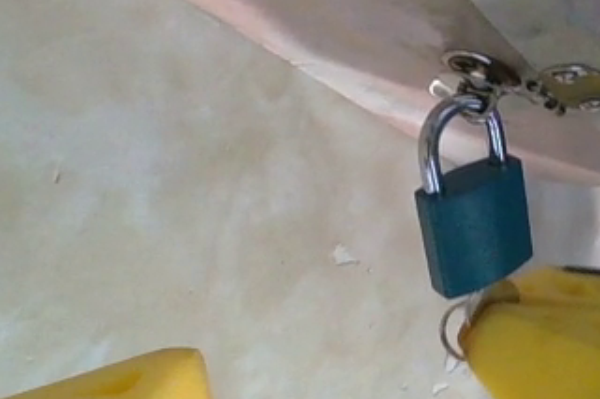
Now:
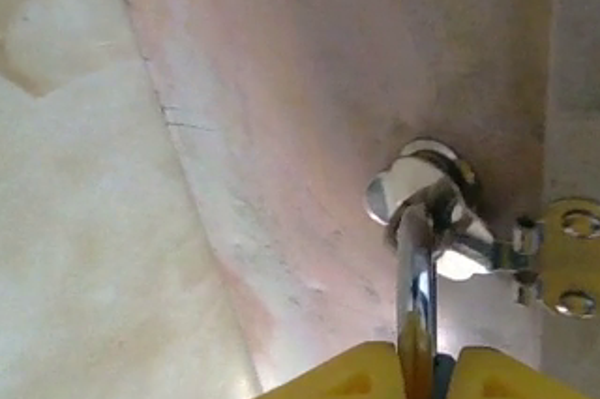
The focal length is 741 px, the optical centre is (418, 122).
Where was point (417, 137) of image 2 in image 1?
moved
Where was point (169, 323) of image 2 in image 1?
[267, 130]
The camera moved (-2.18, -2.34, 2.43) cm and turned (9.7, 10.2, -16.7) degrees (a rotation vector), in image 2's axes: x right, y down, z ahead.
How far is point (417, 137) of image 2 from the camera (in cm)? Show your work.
Same point in image 1: it moved, so can't triangulate
Depth ≈ 10.0 cm
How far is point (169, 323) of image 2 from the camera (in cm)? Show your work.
Same point in image 1: (267, 130)
Lens distortion: small
With the camera's turn undone = (267, 130) rotated by (-9.7, -10.2, 16.7) degrees = (107, 192)
Disparity in y = 192 − 323 = -131 px
Pixels from centre = 192 − 122 = 70 px
Depth = (focal length × move down − pixels from centre × move ahead) ÷ disparity = (741 × (-2.34) − 70 × 2.43) ÷ (-131) = (-1733.94 − 170.1) ÷ (-131) = -1904.04 ÷ (-131) = 14.5 cm
